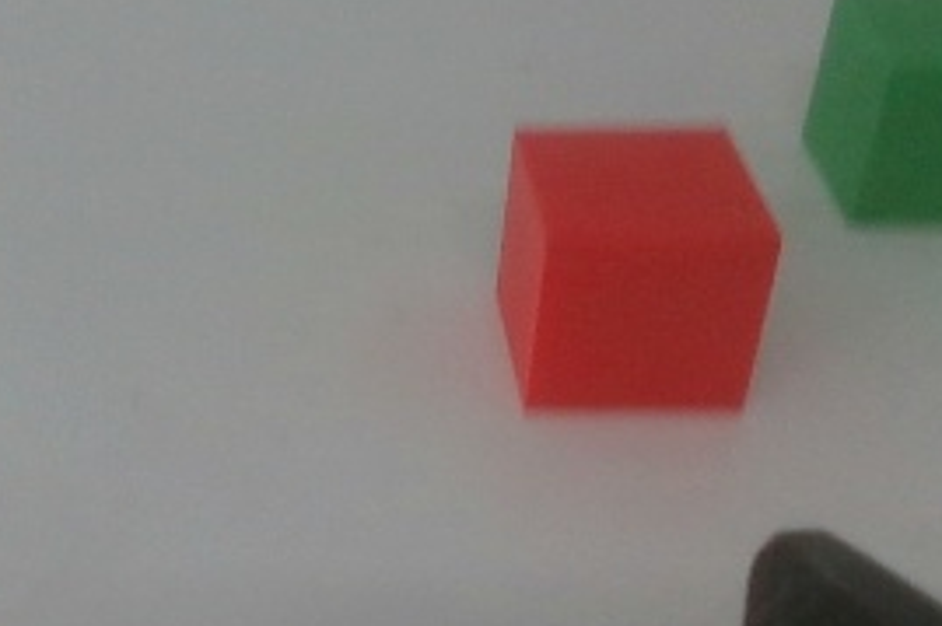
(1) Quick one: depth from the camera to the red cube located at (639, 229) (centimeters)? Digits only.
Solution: 34.0
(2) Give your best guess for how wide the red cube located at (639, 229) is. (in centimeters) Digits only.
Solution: 6.2
